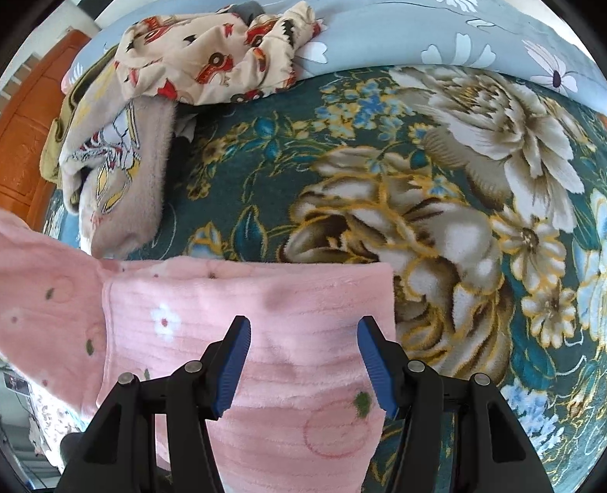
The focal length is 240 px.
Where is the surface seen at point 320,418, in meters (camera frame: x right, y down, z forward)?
(0.010, 0.098, 0.109)

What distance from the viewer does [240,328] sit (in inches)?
3.64

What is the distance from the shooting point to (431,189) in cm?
17.6

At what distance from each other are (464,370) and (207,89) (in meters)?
0.374

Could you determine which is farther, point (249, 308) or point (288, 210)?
point (288, 210)

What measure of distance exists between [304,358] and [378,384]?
56mm

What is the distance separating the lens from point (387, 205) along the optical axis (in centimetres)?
18.3

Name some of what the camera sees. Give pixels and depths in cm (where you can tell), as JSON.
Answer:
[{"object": "pink fleece garment", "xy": [288, 304], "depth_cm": 12.7}, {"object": "grey-blue flowered quilt", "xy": [400, 37]}, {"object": "dark teal floral blanket", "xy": [342, 157], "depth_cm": 20.6}]

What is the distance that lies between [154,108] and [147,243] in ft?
0.555

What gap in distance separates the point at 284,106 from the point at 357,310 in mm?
244

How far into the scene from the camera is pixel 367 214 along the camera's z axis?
0.609ft

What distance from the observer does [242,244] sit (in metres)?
0.213

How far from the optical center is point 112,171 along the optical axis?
276 millimetres

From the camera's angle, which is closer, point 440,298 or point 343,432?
point 343,432

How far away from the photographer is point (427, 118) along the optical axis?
0.193m

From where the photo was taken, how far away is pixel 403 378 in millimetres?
65

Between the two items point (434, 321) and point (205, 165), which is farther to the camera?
point (205, 165)

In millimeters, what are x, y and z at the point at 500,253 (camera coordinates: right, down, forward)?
(161, 3, 144)
